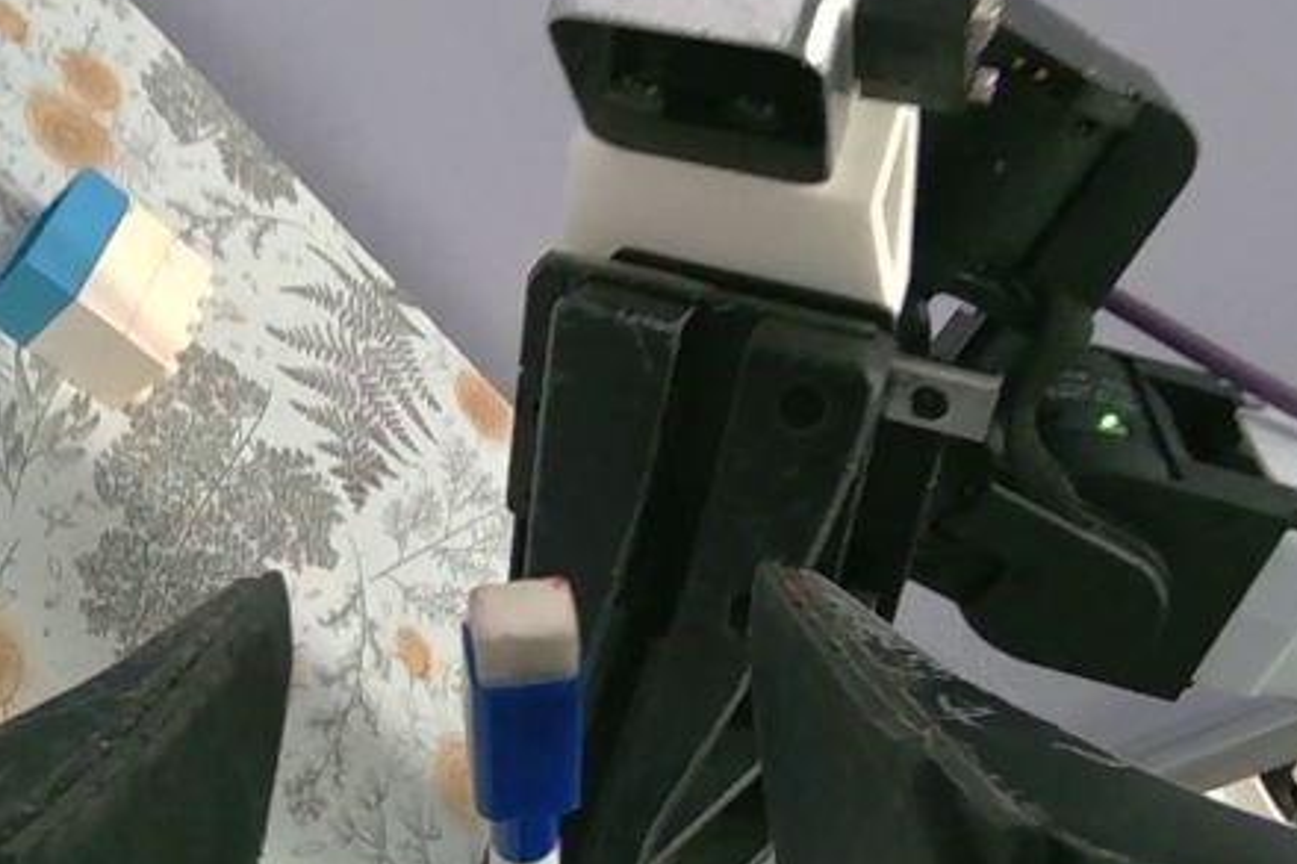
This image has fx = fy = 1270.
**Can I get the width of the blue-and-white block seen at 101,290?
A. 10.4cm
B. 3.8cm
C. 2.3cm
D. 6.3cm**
D

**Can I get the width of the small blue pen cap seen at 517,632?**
1.3cm

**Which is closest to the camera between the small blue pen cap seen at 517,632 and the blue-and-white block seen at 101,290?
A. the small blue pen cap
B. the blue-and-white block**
A

